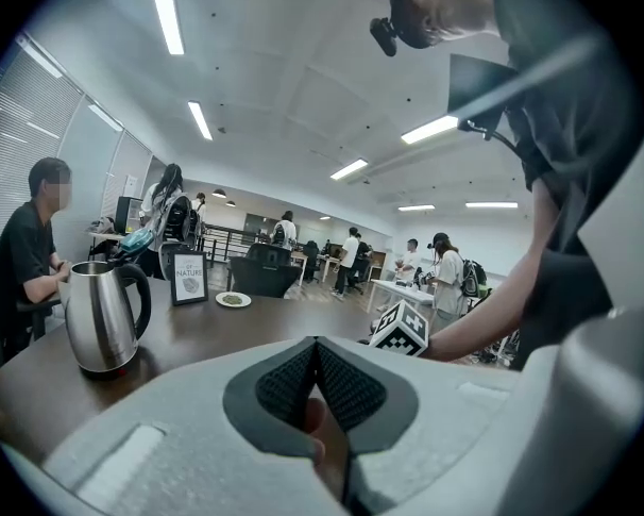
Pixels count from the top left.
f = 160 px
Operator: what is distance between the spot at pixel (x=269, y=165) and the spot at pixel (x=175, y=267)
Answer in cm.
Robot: 436.6 cm
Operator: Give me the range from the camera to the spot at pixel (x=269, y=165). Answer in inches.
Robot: 153.2 in
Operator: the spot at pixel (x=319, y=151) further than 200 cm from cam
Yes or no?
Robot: Yes
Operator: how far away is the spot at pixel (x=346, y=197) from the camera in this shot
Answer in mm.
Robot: 4875 mm
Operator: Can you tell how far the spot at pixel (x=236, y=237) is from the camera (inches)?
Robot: 177.0 in
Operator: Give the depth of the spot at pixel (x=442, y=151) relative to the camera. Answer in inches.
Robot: 93.3 in
